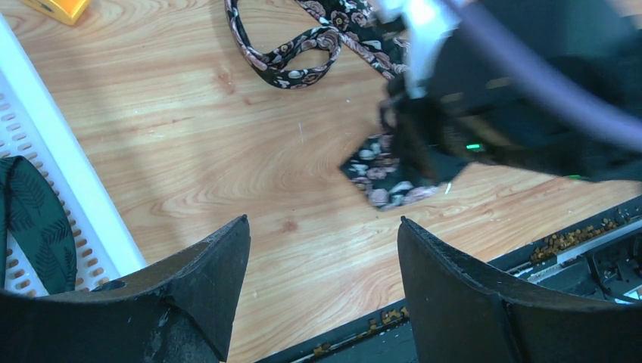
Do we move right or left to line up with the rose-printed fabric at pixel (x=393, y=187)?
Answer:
Pretty sure it's right.
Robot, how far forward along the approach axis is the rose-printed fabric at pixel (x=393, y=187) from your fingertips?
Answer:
Around 0.146 m to go.
